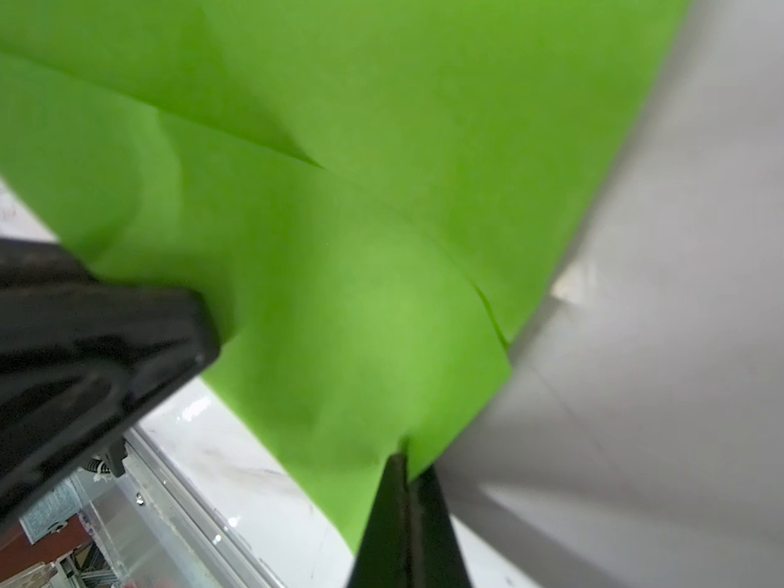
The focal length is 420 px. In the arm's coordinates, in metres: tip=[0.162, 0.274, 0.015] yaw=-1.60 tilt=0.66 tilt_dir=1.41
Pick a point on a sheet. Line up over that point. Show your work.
Sheet: pixel (338, 82)
Where the gripper would land: (409, 467)
Gap right in the image ≈ -0.002 m
Gap up in the image ≈ 0.080 m
Image right, in the arm's axes = (cos(yaw), sin(yaw)) = (cos(-1.60), sin(-1.60)) = (-0.029, -1.000)
Image up, in the arm's axes = (-sin(yaw), cos(yaw)) = (1.000, -0.029)
Move = gap right × image right + gap up × image up = -0.002 × (-0.029, -1.000) + 0.080 × (1.000, -0.029) = (0.080, 0.000) m
Goal = tip + move = (0.162, 0.274) + (0.080, 0.000) = (0.242, 0.274) m
Distance to move = √(0.080² + 0.000²) = 0.080 m
Lined up before moving (within 0.02 m)? 0.080 ≥ 0.02, so no
